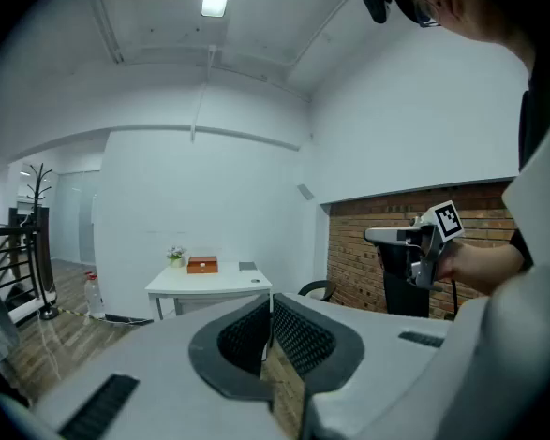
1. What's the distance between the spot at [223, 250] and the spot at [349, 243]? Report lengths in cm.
The distance is about 132.4 cm.
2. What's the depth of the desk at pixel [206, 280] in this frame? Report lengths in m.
It's roughly 0.891 m from the lens.
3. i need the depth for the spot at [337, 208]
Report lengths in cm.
It's roughly 159.0 cm from the lens.
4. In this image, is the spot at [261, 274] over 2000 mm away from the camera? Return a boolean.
False
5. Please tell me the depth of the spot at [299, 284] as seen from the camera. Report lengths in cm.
170.8 cm, roughly.
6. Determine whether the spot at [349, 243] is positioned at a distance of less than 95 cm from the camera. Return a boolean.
False
